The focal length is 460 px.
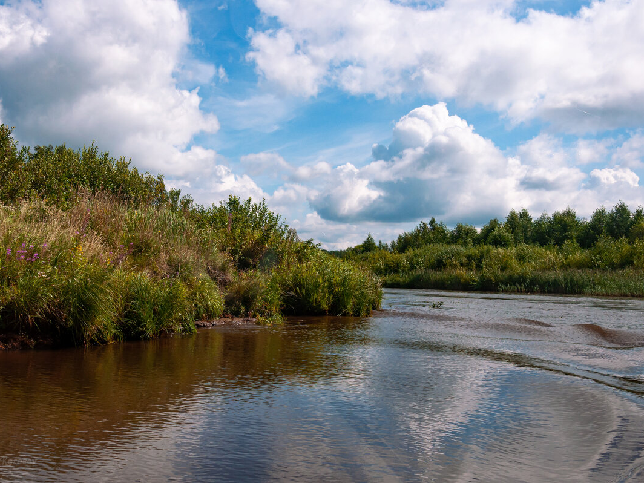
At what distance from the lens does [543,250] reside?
136 ft

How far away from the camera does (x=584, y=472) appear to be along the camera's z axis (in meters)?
3.15

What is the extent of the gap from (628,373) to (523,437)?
3612mm

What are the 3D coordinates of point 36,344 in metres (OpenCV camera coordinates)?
(-4.39, 1.59, 6.88)

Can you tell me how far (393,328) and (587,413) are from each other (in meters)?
6.30

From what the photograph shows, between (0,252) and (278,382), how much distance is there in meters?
5.21

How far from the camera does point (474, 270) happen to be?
3882cm

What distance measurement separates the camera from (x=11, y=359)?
597 centimetres

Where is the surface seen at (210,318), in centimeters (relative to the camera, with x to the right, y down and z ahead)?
(-261, 180, 1064)

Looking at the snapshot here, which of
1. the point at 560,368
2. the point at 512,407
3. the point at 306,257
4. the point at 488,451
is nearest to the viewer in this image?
the point at 488,451

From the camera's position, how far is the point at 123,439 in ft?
11.2

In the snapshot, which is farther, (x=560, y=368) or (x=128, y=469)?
(x=560, y=368)

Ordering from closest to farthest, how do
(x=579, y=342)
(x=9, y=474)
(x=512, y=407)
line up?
(x=9, y=474), (x=512, y=407), (x=579, y=342)

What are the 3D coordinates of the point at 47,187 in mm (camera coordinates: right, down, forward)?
(-8528, -1678, 13933)

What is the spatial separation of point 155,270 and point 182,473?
26.7 feet

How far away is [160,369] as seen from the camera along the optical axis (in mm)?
5781

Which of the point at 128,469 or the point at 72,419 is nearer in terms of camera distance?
the point at 128,469

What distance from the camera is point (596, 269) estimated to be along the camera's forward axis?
30556 millimetres

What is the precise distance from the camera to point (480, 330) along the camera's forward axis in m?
10.7

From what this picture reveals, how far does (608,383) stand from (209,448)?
4974 mm

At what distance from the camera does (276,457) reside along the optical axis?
3196 millimetres

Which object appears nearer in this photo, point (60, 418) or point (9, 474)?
point (9, 474)

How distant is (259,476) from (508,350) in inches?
248
